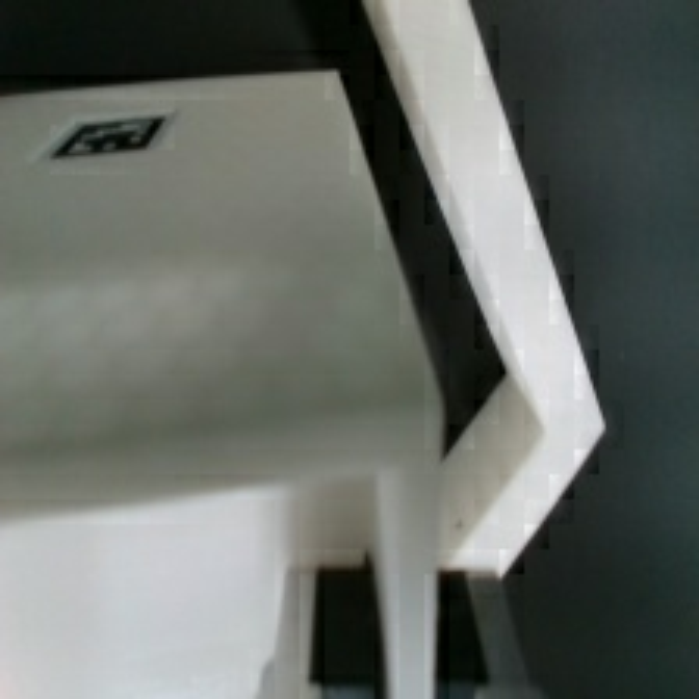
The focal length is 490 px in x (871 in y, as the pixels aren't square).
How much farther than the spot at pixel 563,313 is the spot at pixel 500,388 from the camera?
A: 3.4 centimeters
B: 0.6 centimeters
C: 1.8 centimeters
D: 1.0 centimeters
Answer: A
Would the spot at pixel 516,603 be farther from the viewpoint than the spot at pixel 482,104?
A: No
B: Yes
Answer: B
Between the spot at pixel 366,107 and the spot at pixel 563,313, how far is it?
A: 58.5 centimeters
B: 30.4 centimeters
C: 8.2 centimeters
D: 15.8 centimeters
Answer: C
